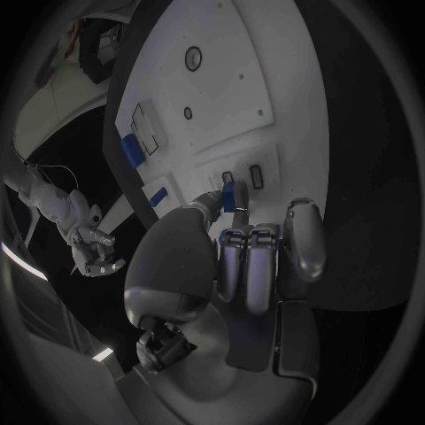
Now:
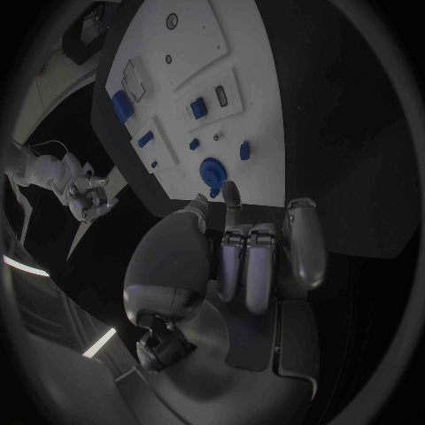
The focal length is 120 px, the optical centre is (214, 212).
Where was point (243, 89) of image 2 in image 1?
[284, 172]
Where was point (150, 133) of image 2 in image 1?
[163, 190]
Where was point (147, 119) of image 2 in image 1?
[160, 174]
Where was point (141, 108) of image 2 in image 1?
[153, 159]
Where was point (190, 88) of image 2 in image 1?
[215, 155]
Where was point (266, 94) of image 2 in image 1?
[310, 182]
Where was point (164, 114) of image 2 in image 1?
[180, 174]
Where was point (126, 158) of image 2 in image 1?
[137, 198]
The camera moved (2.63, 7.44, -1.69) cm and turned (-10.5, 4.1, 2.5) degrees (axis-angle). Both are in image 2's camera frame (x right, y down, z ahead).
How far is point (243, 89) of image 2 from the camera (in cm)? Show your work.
Same point in image 1: (284, 172)
Lens distortion: too large to triangulate
Estimated depth: about 12.7 cm
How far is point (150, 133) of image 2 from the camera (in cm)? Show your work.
Same point in image 1: (163, 190)
Lens distortion: too large to triangulate
Estimated depth: about 22.8 cm
